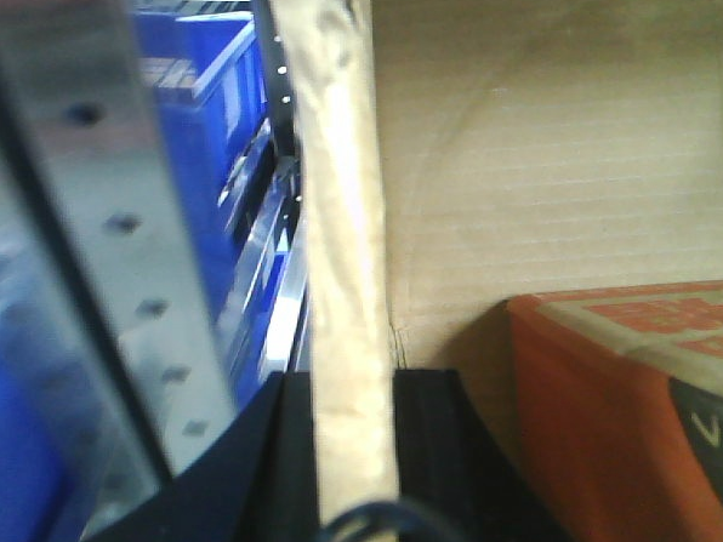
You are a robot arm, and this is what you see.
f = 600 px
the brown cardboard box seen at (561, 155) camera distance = 24.5 centimetres.
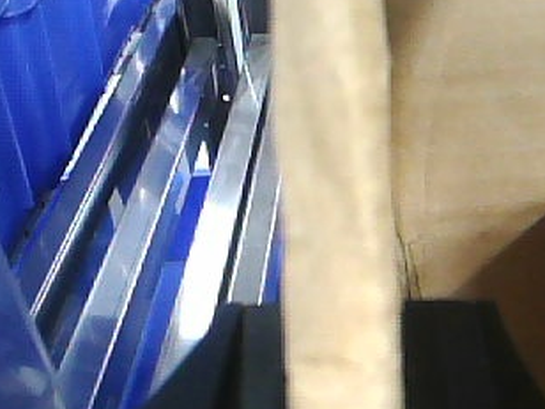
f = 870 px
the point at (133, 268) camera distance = 59.6 centimetres.
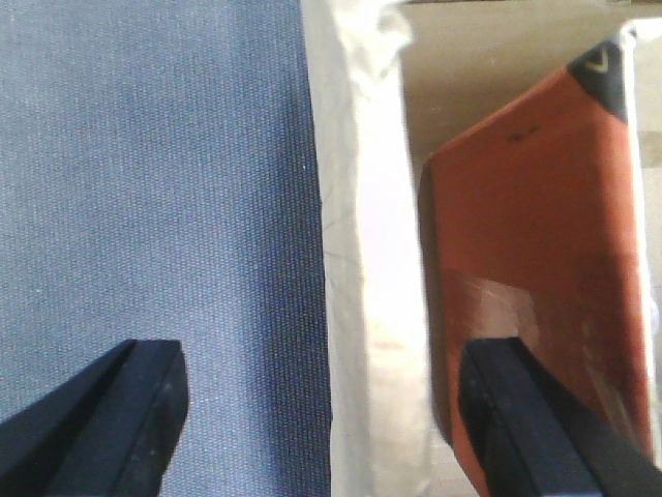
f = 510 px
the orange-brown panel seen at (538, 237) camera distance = 13.7 centimetres.
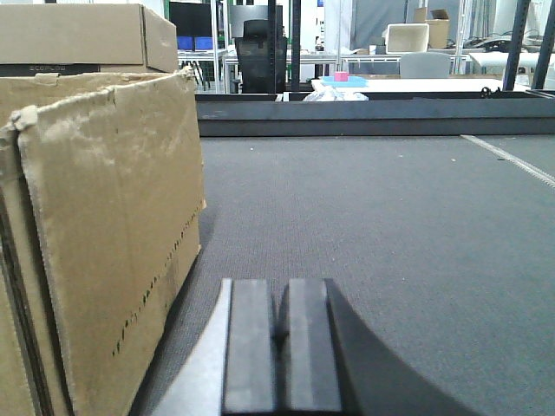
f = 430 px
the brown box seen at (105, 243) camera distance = 21.7 centimetres.
